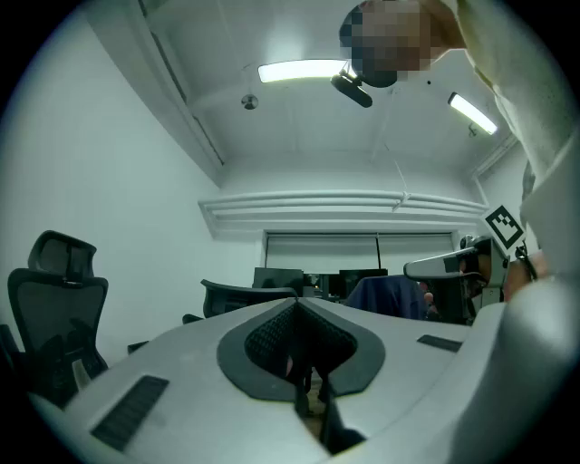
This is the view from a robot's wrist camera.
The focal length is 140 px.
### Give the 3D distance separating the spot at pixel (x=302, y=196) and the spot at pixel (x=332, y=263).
112cm

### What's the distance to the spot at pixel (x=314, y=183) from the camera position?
208cm

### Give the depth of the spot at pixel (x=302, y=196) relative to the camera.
158cm

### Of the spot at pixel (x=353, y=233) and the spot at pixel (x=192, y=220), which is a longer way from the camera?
The spot at pixel (x=353, y=233)

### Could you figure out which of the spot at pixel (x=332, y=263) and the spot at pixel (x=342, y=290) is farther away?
The spot at pixel (x=332, y=263)

